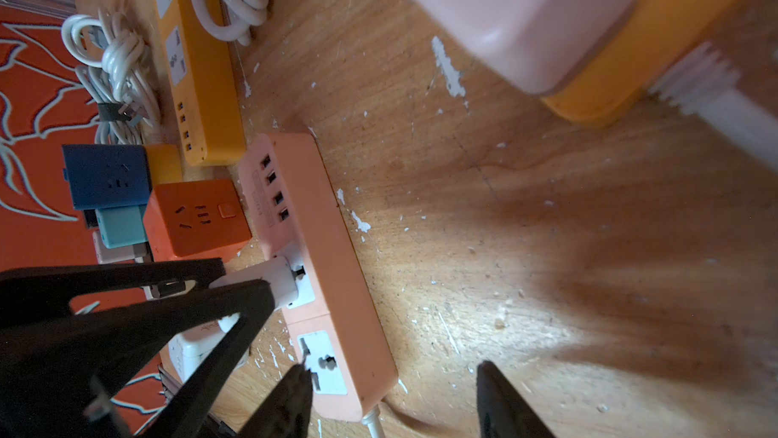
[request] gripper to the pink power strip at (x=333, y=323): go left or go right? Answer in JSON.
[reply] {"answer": "left"}
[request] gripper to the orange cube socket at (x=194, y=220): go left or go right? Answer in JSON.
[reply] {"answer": "left"}
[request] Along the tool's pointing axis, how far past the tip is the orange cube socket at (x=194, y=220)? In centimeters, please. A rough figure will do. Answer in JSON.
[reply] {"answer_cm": 14}
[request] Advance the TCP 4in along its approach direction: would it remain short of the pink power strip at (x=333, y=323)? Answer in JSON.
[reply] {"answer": false}
